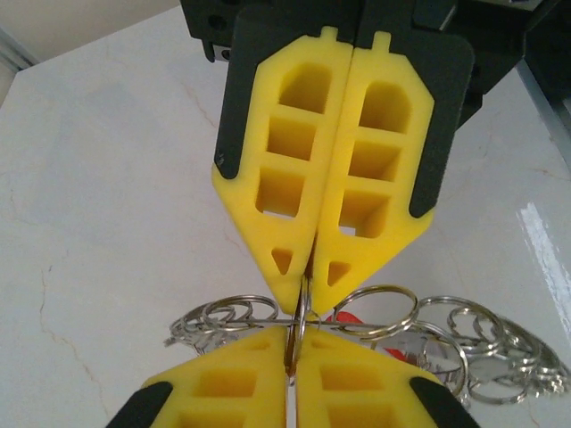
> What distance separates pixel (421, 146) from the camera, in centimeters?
roughly 7.7 centimeters
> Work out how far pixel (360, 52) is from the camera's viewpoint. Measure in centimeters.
roughly 7.5 centimeters
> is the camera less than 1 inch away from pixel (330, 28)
no
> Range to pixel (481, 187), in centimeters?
roughly 25.5 centimeters
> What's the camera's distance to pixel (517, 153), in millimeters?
roughly 257 millimeters
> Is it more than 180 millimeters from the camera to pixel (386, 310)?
yes
